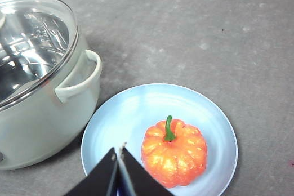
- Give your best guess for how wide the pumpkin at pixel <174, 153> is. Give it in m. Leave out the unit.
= 0.07
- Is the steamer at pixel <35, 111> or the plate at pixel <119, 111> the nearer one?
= steamer
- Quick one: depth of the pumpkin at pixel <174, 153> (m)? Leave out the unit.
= 0.28
